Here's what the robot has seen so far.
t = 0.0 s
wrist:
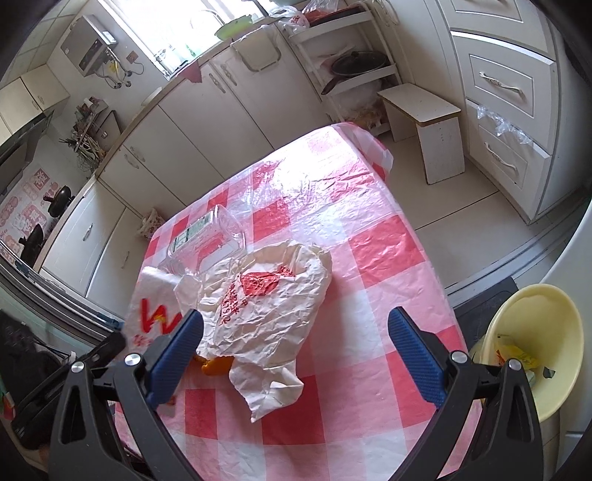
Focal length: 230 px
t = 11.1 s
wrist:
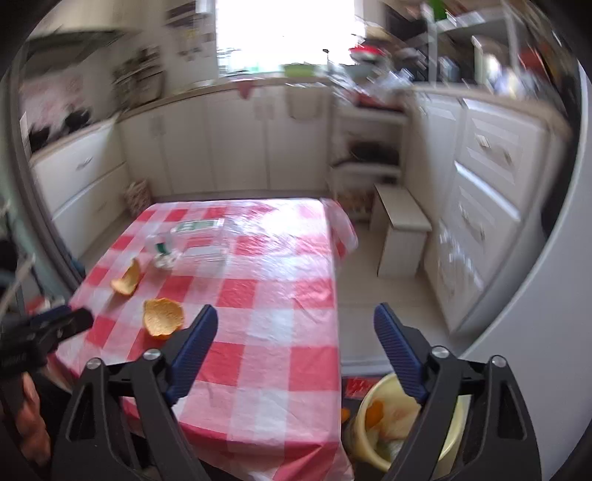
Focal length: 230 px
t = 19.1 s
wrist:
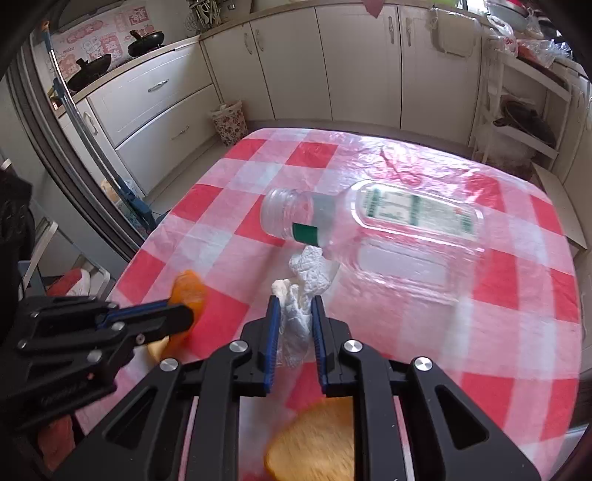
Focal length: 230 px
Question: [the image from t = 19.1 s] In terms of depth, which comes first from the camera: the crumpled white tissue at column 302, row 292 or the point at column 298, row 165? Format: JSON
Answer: {"estimate": "crumpled white tissue at column 302, row 292"}

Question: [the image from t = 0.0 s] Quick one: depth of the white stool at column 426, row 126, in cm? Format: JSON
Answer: {"estimate_cm": 52.7}

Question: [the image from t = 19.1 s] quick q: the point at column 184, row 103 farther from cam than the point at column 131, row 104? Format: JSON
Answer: {"estimate": true}

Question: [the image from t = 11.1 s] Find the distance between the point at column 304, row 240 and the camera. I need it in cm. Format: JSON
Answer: {"estimate_cm": 41.4}

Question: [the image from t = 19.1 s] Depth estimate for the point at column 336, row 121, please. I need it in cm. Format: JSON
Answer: {"estimate_cm": 109.1}

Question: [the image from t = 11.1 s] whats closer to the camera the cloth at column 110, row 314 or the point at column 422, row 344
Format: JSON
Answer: {"estimate": "point at column 422, row 344"}

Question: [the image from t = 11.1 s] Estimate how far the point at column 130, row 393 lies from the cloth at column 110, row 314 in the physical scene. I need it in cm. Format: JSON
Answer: {"estimate_cm": 33.5}

